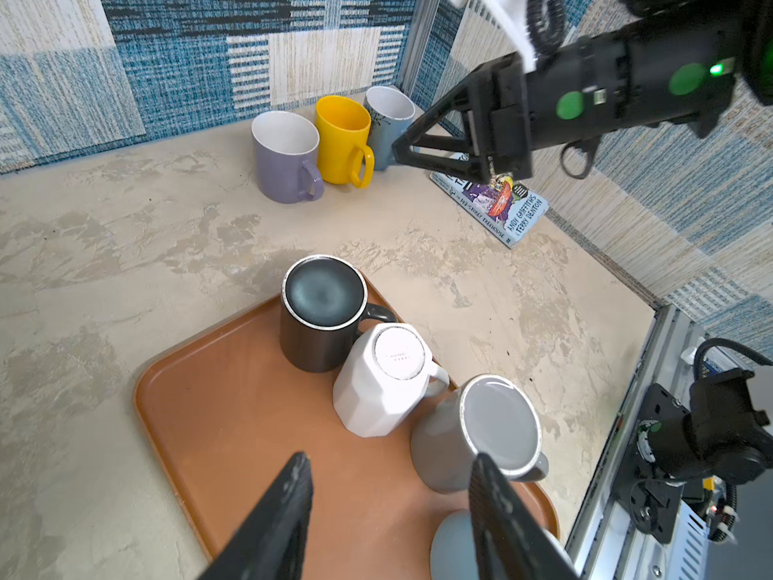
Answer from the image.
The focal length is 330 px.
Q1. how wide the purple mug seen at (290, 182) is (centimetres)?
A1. 8.0 cm.

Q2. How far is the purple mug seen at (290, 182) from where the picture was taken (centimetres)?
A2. 45.2 cm.

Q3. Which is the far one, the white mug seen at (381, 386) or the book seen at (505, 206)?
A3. The book.

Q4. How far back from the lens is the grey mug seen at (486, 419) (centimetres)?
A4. 26.9 cm.

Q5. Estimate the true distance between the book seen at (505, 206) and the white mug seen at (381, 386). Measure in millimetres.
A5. 444 mm.

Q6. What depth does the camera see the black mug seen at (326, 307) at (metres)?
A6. 0.303 m.

